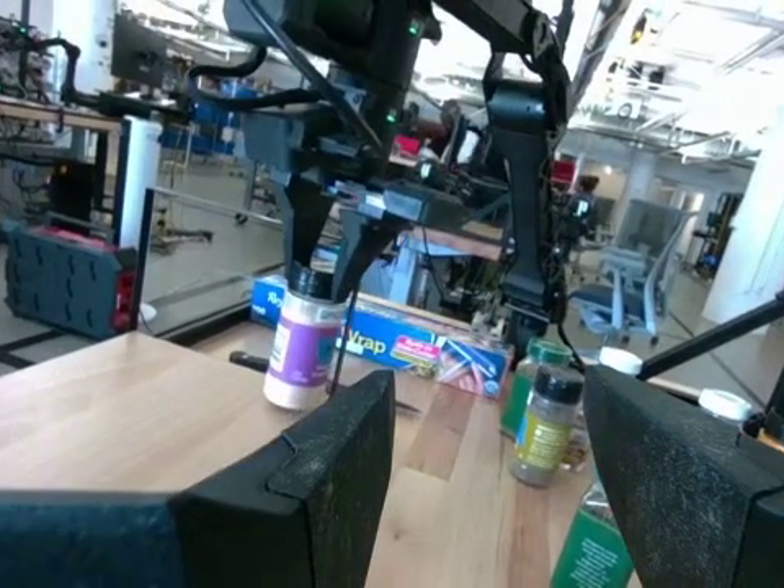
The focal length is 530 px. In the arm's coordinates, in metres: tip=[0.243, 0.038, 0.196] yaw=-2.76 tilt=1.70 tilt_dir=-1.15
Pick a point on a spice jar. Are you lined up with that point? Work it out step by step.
Spice jar: pixel (302, 342)
Going straight down, the gripper lands: below the image
Gap right in the image ≈ -0.090 m
Gap up in the image ≈ 0.267 m
Image right, in the arm's axes = (cos(yaw), sin(yaw)) = (cos(-2.76), sin(-2.76)) = (-0.928, -0.372)
Image up, in the arm's axes = (-sin(yaw), cos(yaw)) = (0.372, -0.928)
Move = gap right × image right + gap up × image up = -0.090 × (-0.928, -0.372) + 0.267 × (0.372, -0.928) = (0.183, -0.214) m
New position = tip + move = (0.243, 0.038) + (0.183, -0.214) = (0.426, -0.176) m
Length of the move = √(0.183² + (-0.214)²) = 0.282 m
Lined up (within 0.02 m)? 0.282 ≥ 0.02, so no
